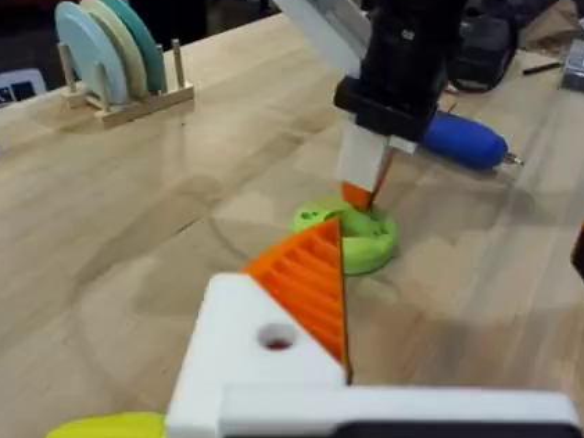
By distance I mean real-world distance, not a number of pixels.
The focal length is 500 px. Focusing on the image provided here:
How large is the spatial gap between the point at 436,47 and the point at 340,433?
280mm

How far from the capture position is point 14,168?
0.518 metres

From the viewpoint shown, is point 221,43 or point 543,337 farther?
point 221,43

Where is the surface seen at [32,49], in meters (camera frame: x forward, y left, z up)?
(1.489, 0.719, 0.476)

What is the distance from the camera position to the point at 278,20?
0.944 m

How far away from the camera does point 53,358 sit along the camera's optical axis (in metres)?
0.342

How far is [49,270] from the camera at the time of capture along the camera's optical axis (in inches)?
15.94

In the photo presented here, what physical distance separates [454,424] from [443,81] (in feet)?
0.983

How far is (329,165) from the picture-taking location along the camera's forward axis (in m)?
0.539

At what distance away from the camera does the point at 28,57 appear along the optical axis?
1.489 meters

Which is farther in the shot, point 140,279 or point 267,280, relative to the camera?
point 140,279

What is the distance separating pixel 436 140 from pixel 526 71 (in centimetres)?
36.3

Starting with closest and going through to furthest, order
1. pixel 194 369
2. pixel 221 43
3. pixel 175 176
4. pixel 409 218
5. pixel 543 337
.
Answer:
pixel 194 369 < pixel 543 337 < pixel 409 218 < pixel 175 176 < pixel 221 43

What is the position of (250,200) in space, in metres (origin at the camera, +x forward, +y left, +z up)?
(0.486, 0.038, 0.018)

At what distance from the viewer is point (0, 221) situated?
45.3cm

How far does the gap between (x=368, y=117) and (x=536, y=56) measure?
683 mm

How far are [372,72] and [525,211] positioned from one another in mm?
250

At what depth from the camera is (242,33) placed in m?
0.872

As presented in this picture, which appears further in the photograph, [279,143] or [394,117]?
[279,143]

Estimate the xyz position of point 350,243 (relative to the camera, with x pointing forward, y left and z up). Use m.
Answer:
(0.407, -0.048, -0.020)

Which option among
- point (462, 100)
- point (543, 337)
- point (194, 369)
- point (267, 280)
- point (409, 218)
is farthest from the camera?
point (462, 100)

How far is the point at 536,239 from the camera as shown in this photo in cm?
45.1
